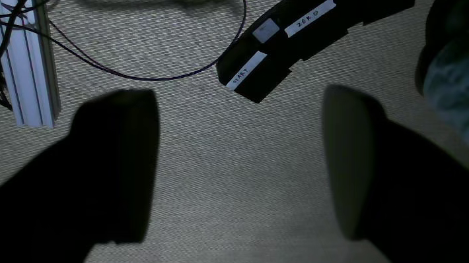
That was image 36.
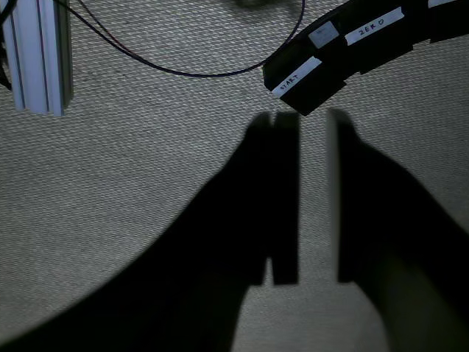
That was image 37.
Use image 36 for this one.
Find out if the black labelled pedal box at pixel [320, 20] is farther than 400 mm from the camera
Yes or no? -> Yes.
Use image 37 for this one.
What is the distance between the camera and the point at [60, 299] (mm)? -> 1217 mm.
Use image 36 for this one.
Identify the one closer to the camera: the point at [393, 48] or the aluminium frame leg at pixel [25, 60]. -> The aluminium frame leg at pixel [25, 60].
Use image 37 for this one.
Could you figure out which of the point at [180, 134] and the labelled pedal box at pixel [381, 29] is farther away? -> The point at [180, 134].
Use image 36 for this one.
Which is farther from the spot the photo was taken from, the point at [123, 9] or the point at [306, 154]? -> The point at [306, 154].
